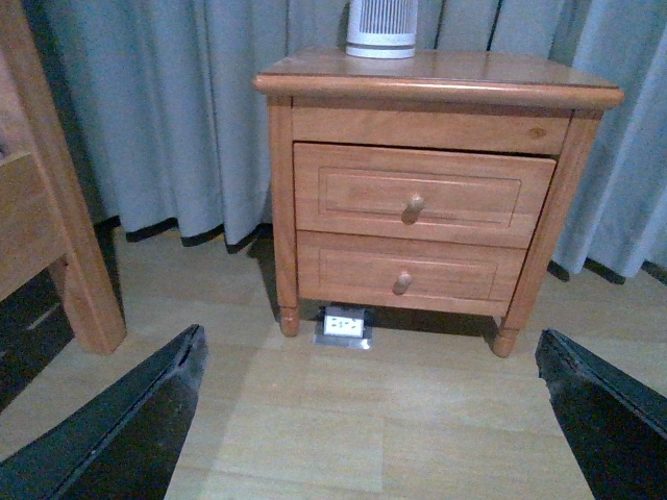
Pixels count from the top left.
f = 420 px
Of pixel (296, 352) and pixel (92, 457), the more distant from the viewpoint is pixel (296, 352).
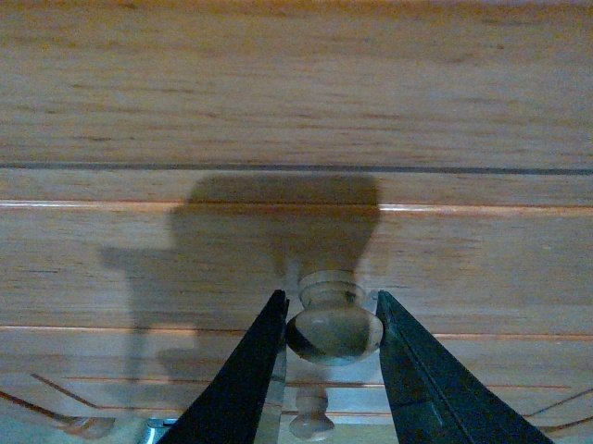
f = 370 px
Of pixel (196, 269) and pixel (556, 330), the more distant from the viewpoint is pixel (556, 330).
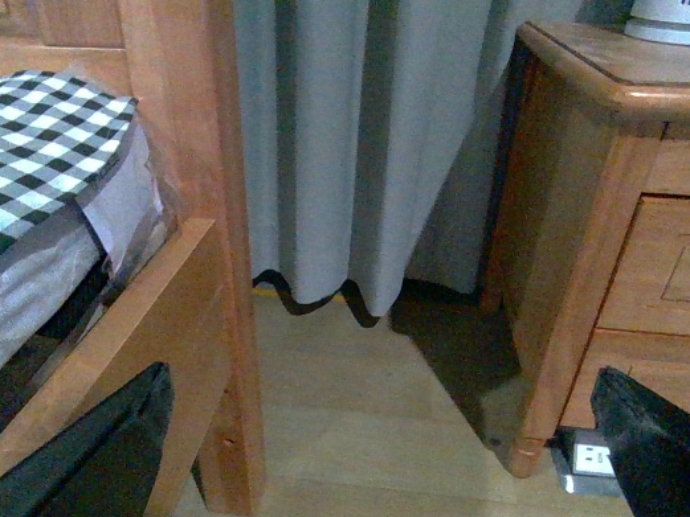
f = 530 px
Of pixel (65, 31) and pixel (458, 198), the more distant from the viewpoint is pixel (458, 198).
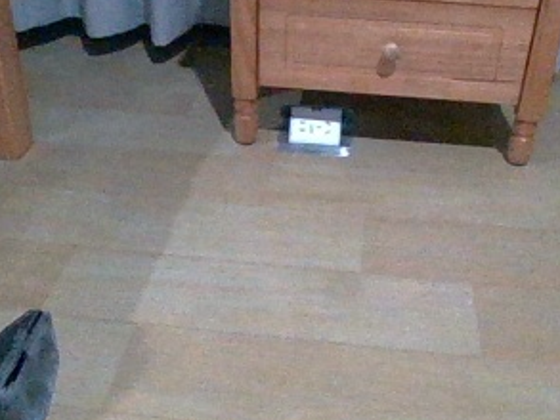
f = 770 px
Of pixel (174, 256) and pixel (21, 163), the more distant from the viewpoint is pixel (21, 163).
